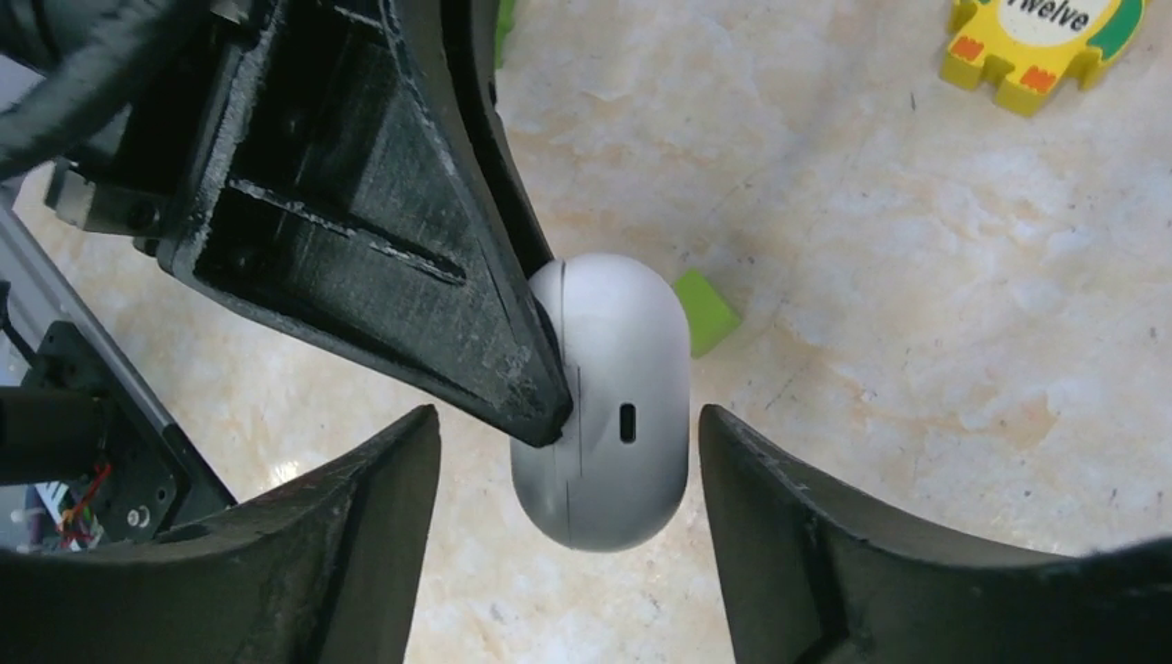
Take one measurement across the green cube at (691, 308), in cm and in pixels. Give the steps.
Physical span ≈ 2.8 cm
Opposite edges: (673, 287), (719, 341)
Span in pixels = √((719 - 673)² + (341 - 287)²) = 71 px
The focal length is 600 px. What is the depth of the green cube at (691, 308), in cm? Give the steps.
Depth = focal length × physical span / span in pixels = 600 × 2.8 / 71 = 23.7 cm
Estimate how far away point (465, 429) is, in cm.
29.9
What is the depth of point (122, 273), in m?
0.43
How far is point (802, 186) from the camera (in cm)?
24.4
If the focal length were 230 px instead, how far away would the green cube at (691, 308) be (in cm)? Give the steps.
Depth = focal length × physical span / span in pixels = 230 × 2.8 / 71 = 9.1 cm
